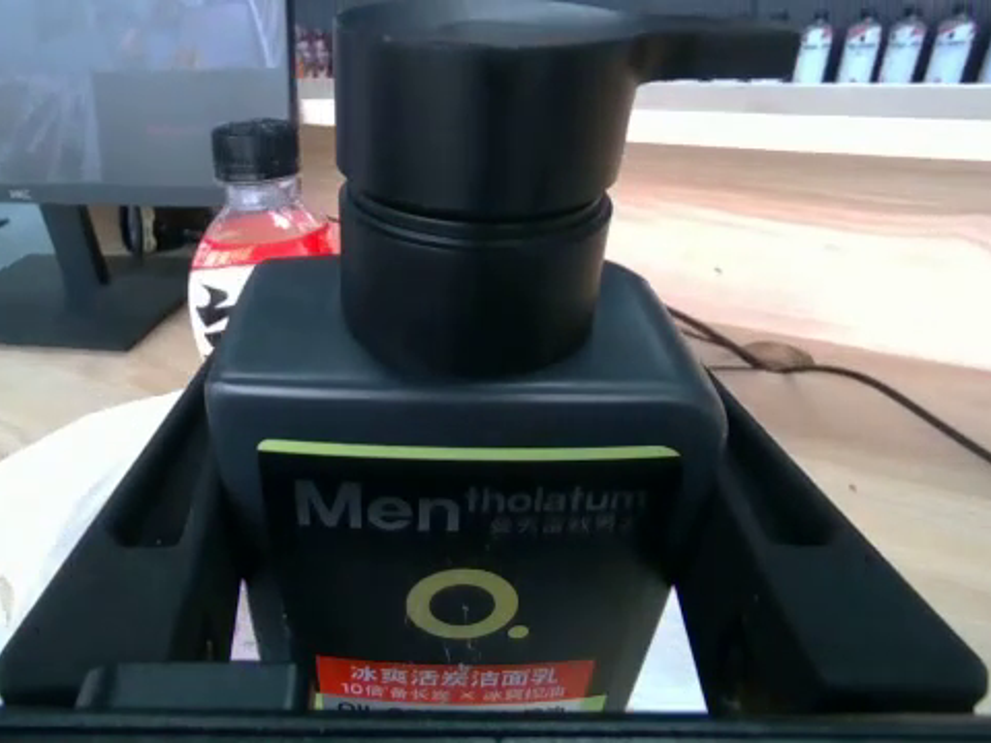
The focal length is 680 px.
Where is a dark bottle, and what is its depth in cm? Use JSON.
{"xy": [465, 409], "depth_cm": 8.2}
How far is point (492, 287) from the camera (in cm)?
7.7
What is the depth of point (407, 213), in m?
0.076
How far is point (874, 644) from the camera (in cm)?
6.7
